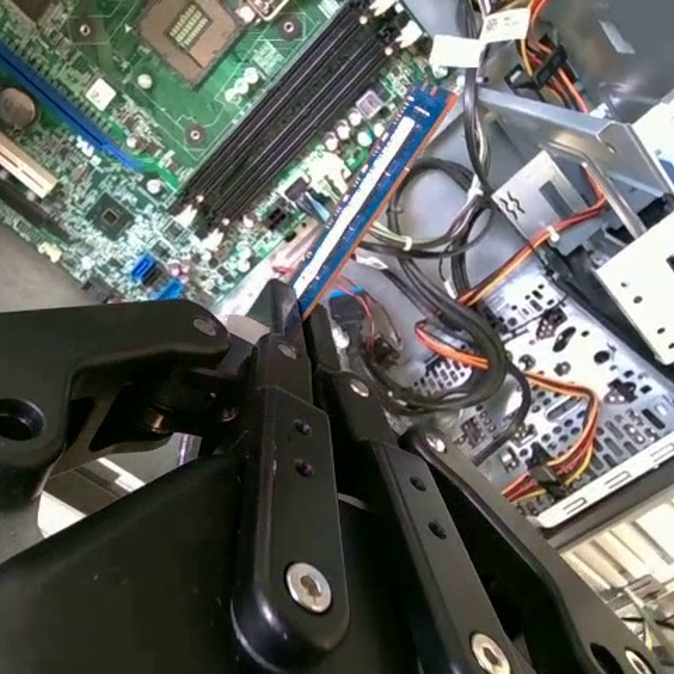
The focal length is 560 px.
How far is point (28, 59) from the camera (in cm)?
29.4
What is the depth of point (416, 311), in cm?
38.7
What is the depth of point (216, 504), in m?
0.08
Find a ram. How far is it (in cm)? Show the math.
Pixel: (372, 190)
Endpoints: (300, 307), (436, 89)
Apparent span = √((436 - 300)² + (307 - 89)²) = 257 px
Physical span ≈ 6.4 cm
Distance = focal length × physical span / apparent span = 560 × 6.4 / 257 = 13.9 cm
